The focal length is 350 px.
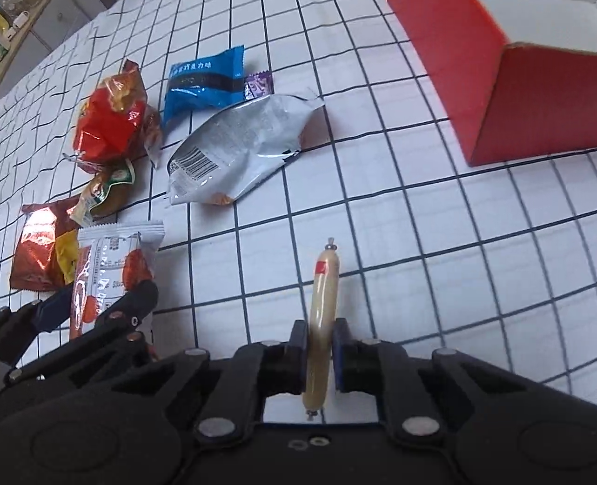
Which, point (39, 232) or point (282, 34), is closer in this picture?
point (39, 232)

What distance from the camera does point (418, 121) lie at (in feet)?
0.723

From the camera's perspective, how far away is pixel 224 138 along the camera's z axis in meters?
0.224

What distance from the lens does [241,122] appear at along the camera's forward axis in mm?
220

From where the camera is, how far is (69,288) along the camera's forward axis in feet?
0.583

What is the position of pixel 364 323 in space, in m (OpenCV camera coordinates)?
(0.037, 0.046, 0.189)

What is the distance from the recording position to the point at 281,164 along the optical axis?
0.230 meters

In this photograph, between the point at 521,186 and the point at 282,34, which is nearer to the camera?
the point at 521,186

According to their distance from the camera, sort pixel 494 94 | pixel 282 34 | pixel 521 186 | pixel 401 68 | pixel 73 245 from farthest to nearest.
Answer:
pixel 282 34, pixel 401 68, pixel 73 245, pixel 521 186, pixel 494 94

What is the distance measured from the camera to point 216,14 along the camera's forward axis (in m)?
0.327

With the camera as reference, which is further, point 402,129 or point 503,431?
point 402,129

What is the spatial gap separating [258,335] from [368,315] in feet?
0.219

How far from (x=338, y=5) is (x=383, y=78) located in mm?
120

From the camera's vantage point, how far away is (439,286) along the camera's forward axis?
0.184 metres

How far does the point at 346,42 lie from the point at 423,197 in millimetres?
160

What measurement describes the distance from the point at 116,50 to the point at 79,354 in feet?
1.373

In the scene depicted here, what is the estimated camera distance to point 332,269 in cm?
14.1

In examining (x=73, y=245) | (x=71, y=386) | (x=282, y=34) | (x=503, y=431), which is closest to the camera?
(x=503, y=431)

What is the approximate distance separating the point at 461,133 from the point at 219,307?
19.1 centimetres

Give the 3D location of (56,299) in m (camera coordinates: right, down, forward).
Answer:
(-0.145, 0.033, 0.167)

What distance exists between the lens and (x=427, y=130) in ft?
0.709

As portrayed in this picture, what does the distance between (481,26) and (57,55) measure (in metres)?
0.642

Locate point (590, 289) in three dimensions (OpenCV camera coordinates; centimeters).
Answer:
(17.9, 2.9, 15.6)
